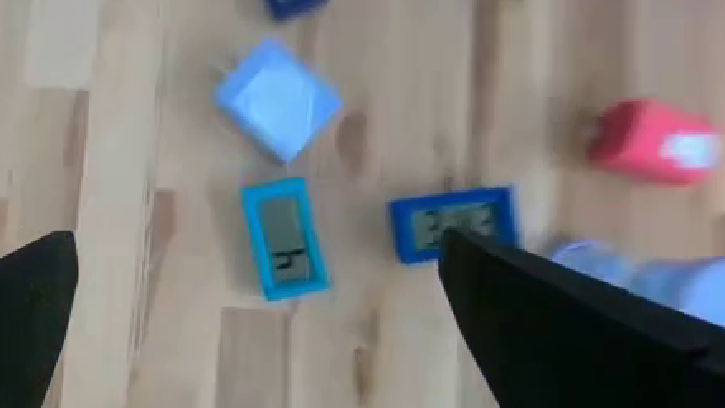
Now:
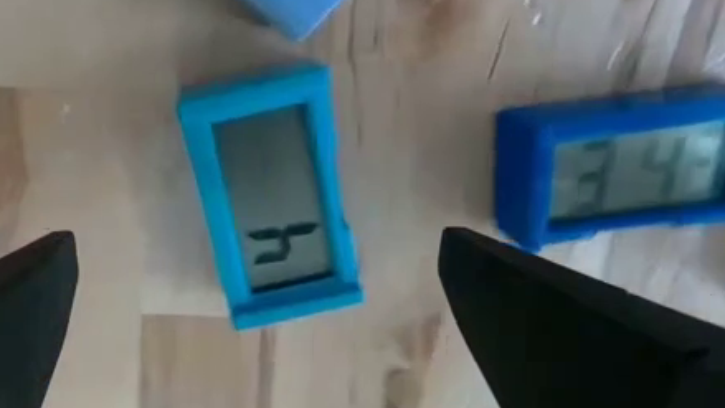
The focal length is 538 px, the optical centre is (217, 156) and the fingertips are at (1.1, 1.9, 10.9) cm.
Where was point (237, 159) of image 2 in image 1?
[266, 218]
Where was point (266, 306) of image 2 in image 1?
[282, 288]
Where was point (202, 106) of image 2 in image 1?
[252, 192]
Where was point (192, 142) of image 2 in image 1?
[246, 209]
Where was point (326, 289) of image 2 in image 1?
[310, 282]
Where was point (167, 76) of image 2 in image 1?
[238, 186]
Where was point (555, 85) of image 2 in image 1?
[413, 189]
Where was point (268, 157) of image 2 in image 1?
[280, 217]
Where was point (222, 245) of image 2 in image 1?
[260, 258]
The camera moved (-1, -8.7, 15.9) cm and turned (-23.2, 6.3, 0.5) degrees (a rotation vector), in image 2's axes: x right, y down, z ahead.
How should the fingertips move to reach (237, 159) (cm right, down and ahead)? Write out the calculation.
Same point in image 1: (266, 218)
Lens distortion: small
Without the rotation = (266, 218) rotated by (23.2, -6.3, -0.5) degrees = (206, -5)
Shift in y = -5 − 159 = -164 px
Pixels from centre = -5 − 156 = -161 px
Depth = (focal length × move down − pixels from centre × move ahead) ÷ shift = (538 × (-8.7) − (-161) × 15.9) ÷ (-164) = (-4680.6 − (-2559.9)) ÷ (-164) = -2120.7 ÷ (-164) = 12.9 cm
Right of the camera = (x − centre x) × depth ÷ focal length = (237 − 217) × 12.9 ÷ 538 = 0.5 cm
Down from the camera = (y − centre y) × depth ÷ focal length = (159 − 156) × 12.9 ÷ 538 = 0.1 cm
Offset = (right, down, depth) − fingertips = (0.5, 0.1, 12.9) − (1.1, 1.9, 10.9) = (-0.6, -1.8, 2.0) cm
Would the fingertips close on that exact spot? no
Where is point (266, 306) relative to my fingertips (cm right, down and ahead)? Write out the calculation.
Same point in image 1: (282, 288)
Lens distortion: small
Without the rotation = (282, 288) rotated by (23.2, -6.3, -0.5) degrees = (221, 66)
Shift in y = 66 − 306 = -240 px
Pixels from centre = 66 − 156 = -90 px
Depth = (focal length × move down − pixels from centre × move ahead) ÷ shift = (538 × (-8.7) − (-90) × 15.9) ÷ (-240) = (-4680.6 − (-1431)) ÷ (-240) = -3249.6 ÷ (-240) = 13.5 cm
Right of the camera = (x − centre x) × depth ÷ focal length = (266 − 217) × 13.5 ÷ 538 = 1.2 cm
Down from the camera = (y − centre y) × depth ÷ focal length = (306 − 156) × 13.5 ÷ 538 = 3.8 cm
Offset = (right, down, depth) − fingertips = (1.2, 3.8, 13.5) − (1.1, 1.9, 10.9) = (0.1, 1.9, 2.6) cm
Would the fingertips close on that exact spot? no
